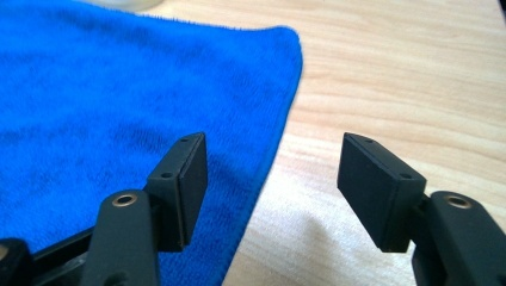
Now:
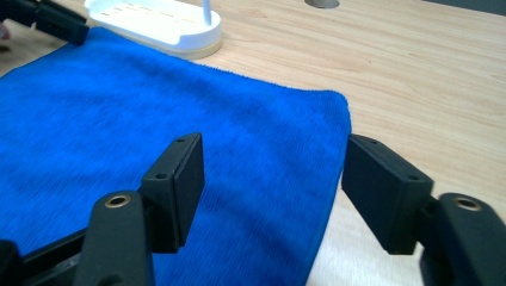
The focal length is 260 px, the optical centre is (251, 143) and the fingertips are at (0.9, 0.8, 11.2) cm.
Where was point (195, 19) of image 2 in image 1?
out of view
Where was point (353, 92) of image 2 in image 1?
[307, 28]
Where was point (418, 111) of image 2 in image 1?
[372, 40]
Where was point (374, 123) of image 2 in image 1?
[327, 55]
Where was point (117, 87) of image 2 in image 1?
[48, 44]
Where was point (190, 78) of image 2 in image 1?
[128, 27]
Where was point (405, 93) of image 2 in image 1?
[360, 25]
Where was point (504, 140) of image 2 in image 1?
[456, 59]
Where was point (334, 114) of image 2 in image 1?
[284, 49]
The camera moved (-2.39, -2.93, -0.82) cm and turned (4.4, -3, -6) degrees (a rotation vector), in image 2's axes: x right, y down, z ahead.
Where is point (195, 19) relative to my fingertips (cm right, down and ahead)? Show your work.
Same point in image 1: out of view, so can't triangulate
Depth by eye: about 29.1 cm
Right of the camera: about -6.4 cm
Down from the camera: about -14.0 cm
From the fingertips = (right, down, depth) - fingertips = (-6.4, -14.0, 29.1) - (0.9, 0.8, 11.2) = (-7.3, -14.8, 17.9) cm
Between the fingers? no
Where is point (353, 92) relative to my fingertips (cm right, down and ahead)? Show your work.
Same point in image 1: (307, 28)
Lens distortion: small
Without the rotation = (307, 28) rotated by (-4.4, 3, 6) degrees = (330, 57)
Disparity in y = 57 - 92 = -35 px
Pixels from centre = 57 - 143 = -86 px
Depth = (focal length * move down - pixels from centre * move ahead) / disparity = (260 * (-2.93) - (-86) * (-0.82)) / (-35) = (-761.8 - 70.52) / (-35) = -832.32 / (-35) = 23.8 cm
Right of the camera = (x - centre x) * depth / focal length = (353 - 251) * 23.8 / 260 = 9.3 cm
Down from the camera = (y - centre y) * depth / focal length = (92 - 143) * 23.8 / 260 = -4.7 cm
From the fingertips = (right, down, depth) - fingertips = (9.3, -4.7, 23.8) - (0.9, 0.8, 11.2) = (8.4, -5.5, 12.6) cm
Between the fingers? no
